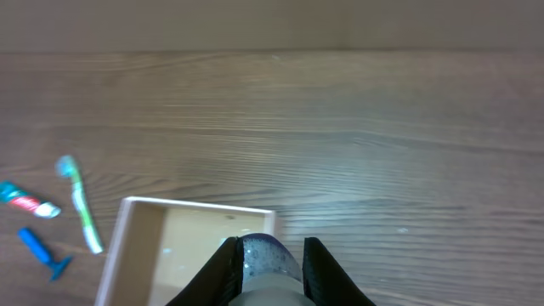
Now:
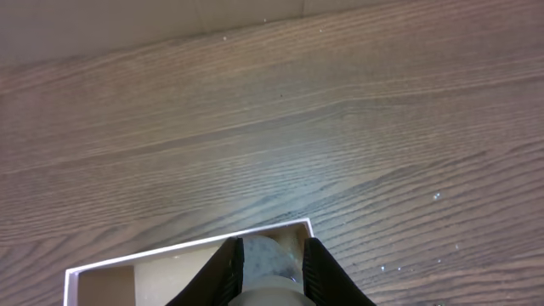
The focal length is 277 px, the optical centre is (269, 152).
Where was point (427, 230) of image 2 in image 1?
[383, 254]
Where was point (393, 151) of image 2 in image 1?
[380, 183]
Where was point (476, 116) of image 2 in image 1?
[470, 174]
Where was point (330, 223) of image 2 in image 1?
[307, 223]
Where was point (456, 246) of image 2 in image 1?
[404, 275]
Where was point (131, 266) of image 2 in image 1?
[166, 207]
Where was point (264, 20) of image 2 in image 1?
[312, 48]
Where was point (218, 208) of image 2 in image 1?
[231, 187]
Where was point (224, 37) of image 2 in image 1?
[275, 56]
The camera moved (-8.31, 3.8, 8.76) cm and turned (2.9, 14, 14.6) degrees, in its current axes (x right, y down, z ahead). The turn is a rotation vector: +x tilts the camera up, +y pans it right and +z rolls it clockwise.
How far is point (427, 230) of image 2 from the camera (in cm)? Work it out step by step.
In image 1: (383, 254)
Lens distortion: small
Corrected for the turn = (383, 254) rotated by (-2.9, -14, -14.6) degrees = (333, 240)
Shift in x = 333 - 427 = -94 px
Pixels from centre = 333 - 269 = 64 px
Depth = (focal length * move right - pixels from centre * move ahead) / shift = (277 * (-8.31) - 64 * 8.76) / (-94) = (-2301.87 - 560.64) / (-94) = -2862.51 / (-94) = 30.5 cm
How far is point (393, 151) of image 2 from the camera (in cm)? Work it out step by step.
In image 1: (380, 183)
Lens distortion: small
Corrected for the turn = (380, 183) rotated by (-2.9, -14, -14.6) degrees = (314, 176)
Shift in x = 314 - 393 = -79 px
Pixels from centre = 314 - 269 = 45 px
Depth = (focal length * move right - pixels from centre * move ahead) / shift = (277 * (-8.31) - 45 * 8.76) / (-79) = (-2301.87 - 394.2) / (-79) = -2696.07 / (-79) = 34.1 cm
